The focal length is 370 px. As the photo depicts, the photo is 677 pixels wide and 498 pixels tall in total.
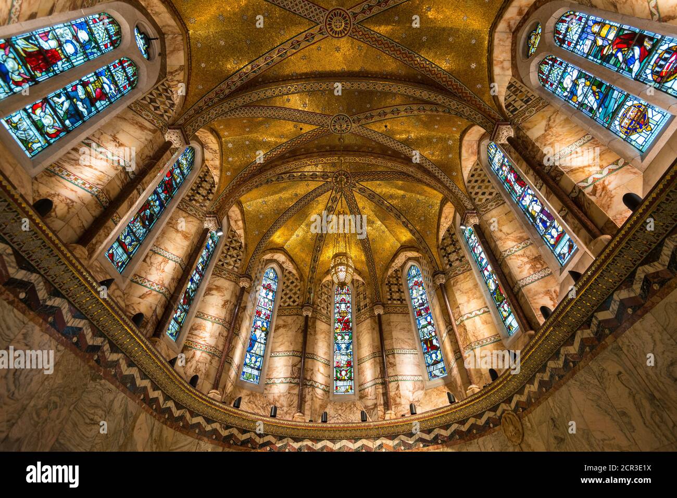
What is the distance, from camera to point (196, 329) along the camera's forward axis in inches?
379

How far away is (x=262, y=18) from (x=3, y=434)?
30.9 feet

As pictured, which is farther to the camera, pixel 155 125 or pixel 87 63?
pixel 155 125

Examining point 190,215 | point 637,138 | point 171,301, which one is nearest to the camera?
point 637,138

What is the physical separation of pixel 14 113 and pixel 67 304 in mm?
2840

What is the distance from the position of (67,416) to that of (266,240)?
823 cm

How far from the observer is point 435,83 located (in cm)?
1000

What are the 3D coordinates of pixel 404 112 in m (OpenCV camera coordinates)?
(1.96, -4.02, 10.87)

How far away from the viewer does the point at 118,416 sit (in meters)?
6.09

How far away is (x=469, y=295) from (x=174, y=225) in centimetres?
825

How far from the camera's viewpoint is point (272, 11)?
900 centimetres

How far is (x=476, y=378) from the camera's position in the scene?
9.11 metres

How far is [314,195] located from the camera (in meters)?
13.5

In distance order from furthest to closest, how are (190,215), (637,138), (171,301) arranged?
(190,215)
(171,301)
(637,138)

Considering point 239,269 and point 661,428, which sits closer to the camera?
point 661,428

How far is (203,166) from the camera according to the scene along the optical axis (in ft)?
35.4

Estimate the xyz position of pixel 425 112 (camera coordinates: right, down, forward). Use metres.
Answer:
(2.51, -3.93, 10.62)

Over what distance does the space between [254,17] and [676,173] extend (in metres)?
9.03

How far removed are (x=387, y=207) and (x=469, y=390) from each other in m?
6.85

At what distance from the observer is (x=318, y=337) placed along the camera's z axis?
41.3 ft

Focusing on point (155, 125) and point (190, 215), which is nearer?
point (155, 125)

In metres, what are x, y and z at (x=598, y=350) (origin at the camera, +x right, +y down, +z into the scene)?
(3.86, 1.52, 5.49)

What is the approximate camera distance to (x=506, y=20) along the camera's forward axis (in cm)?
861
